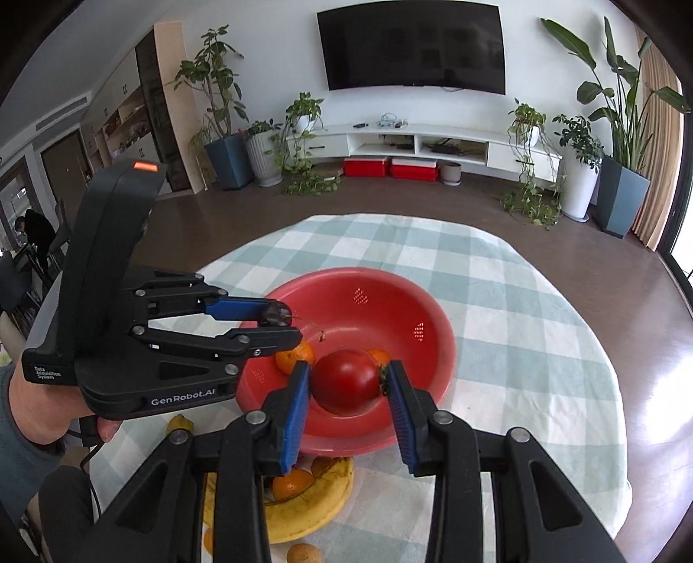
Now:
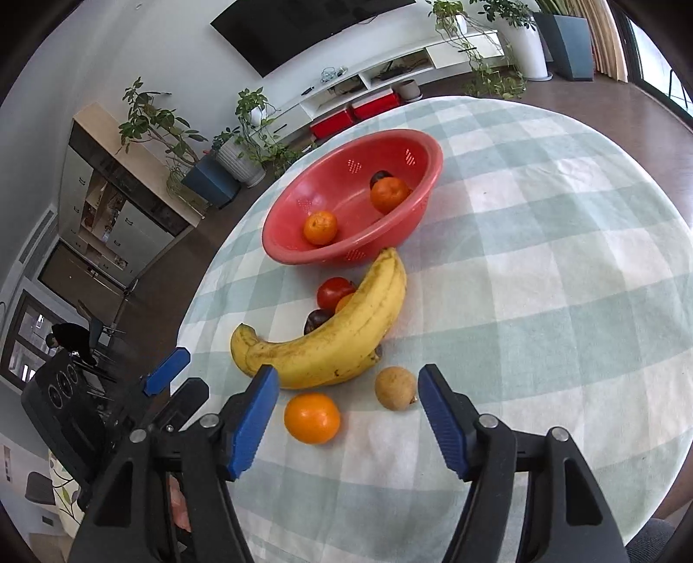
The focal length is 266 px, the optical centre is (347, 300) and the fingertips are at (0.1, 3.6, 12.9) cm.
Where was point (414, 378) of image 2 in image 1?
[322, 560]
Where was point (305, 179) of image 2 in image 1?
[305, 286]
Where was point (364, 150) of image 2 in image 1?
[378, 289]
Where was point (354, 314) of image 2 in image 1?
[292, 520]
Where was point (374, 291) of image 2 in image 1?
[317, 509]
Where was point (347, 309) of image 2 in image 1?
[288, 510]
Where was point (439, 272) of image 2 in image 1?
[384, 480]
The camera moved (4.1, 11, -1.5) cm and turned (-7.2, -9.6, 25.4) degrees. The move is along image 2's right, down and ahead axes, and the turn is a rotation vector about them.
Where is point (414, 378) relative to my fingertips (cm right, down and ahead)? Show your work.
In image 1: (322, 560)
Lens distortion: too large to triangulate
Depth ≈ 15.6 cm
Right of the camera ≈ 4.1 cm
Down from the camera ≈ 4.8 cm
Offset = (right, down, depth) - fingertips = (4.1, 4.8, 15.6) - (0.1, 3.6, 12.9) = (4.0, 1.2, 2.7) cm
Between the fingers? no
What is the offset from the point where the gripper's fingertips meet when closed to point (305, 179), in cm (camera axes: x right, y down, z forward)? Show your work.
In image 1: (305, 286)
Lens distortion: too large to triangulate
Depth ≈ 29.7 cm
Right of the camera ≈ -5.2 cm
Down from the camera ≈ -14.9 cm
Offset = (right, down, depth) - fingertips = (-5.2, -14.9, 29.7) - (0.1, 3.6, 12.9) = (-5.3, -18.5, 16.8) cm
Between the fingers? no
